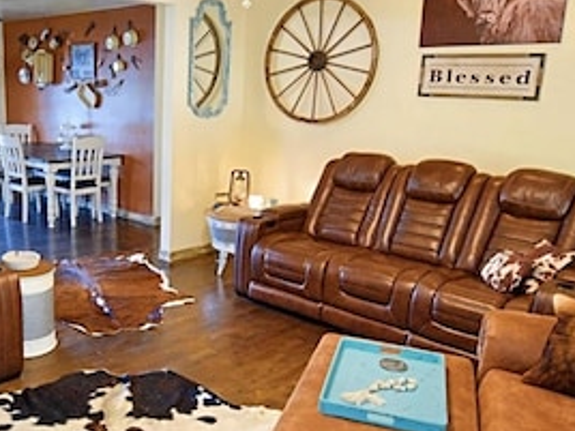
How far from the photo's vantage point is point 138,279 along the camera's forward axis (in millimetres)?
4933

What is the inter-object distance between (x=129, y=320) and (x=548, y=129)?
9.68 feet

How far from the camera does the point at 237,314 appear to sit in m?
4.35

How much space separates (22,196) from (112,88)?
5.31 feet

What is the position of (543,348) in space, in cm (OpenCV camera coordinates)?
(95, 52, 270)

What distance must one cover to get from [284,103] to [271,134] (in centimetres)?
29

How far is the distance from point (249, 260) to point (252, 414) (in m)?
1.64

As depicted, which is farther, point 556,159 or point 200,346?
point 556,159

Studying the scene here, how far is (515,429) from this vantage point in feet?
7.27

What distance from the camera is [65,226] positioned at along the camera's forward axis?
6.56m

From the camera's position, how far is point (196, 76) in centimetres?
547

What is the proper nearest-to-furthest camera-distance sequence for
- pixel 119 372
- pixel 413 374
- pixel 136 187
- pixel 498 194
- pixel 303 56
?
pixel 413 374
pixel 119 372
pixel 498 194
pixel 303 56
pixel 136 187

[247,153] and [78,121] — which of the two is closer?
[247,153]

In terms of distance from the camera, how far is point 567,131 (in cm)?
447

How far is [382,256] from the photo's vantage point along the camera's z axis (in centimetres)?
434

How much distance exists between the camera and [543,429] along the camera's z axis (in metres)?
2.23

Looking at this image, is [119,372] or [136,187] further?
[136,187]

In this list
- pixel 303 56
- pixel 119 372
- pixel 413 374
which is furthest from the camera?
pixel 303 56

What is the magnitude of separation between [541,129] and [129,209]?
4318mm

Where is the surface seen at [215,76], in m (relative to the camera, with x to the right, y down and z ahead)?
(-0.67, -1.24, 5.68)

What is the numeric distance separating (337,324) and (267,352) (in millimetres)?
601

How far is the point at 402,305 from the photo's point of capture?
389cm

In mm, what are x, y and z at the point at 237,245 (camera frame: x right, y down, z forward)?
(-389, 220, 4592)
